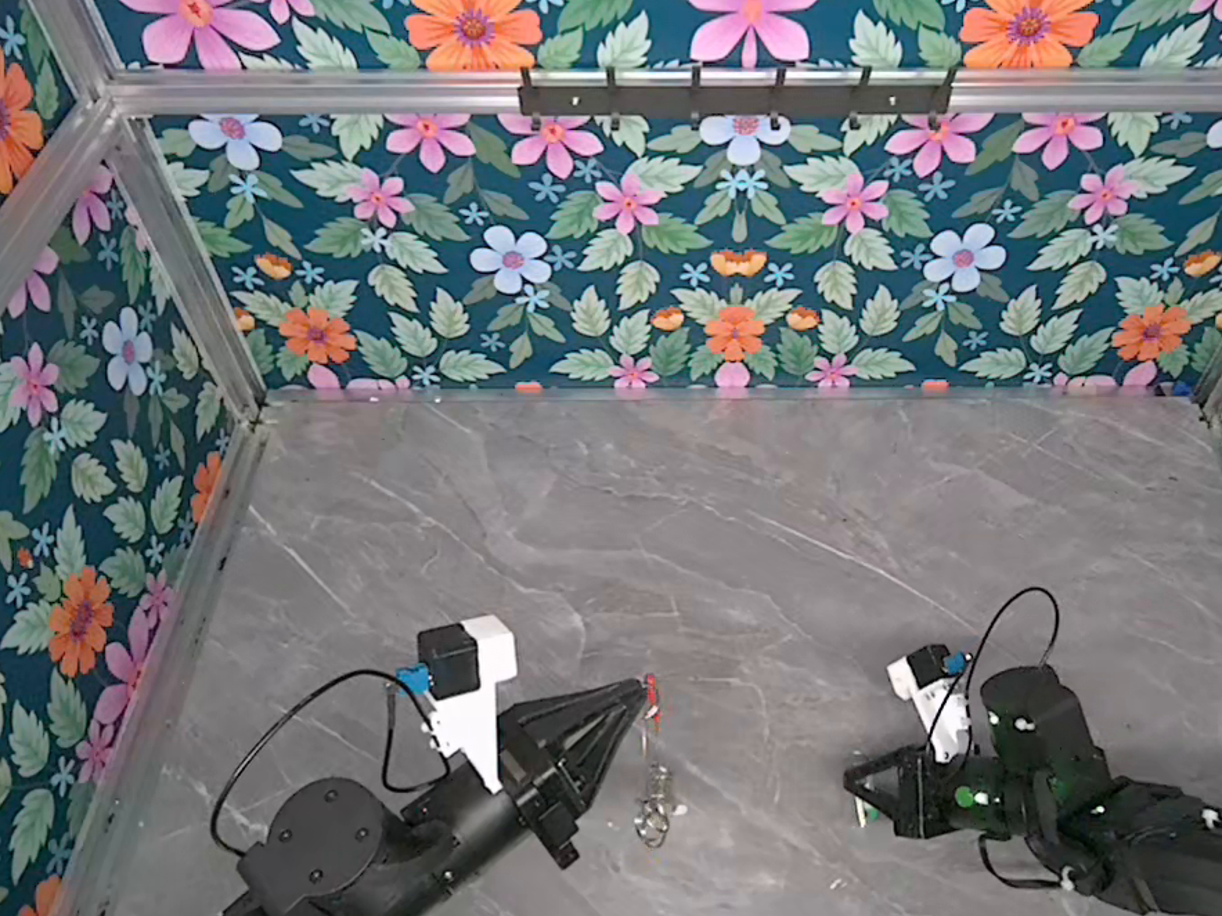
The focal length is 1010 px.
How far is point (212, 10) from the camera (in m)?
0.90
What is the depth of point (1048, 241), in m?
1.11
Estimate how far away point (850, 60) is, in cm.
94.9
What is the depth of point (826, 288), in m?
1.15
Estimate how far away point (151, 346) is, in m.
1.08
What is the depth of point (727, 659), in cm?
100.4
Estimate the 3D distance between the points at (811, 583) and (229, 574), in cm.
62.1
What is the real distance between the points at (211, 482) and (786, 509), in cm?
68.0
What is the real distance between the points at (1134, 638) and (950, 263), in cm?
44.5
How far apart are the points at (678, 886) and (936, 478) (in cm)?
53.8
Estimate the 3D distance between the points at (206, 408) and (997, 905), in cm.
100.3
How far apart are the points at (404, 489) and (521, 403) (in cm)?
18.0
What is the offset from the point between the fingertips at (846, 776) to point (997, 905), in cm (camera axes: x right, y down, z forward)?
12.5, 10.4, -1.9
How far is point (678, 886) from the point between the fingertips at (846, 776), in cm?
17.2
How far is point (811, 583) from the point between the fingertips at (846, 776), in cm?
24.6
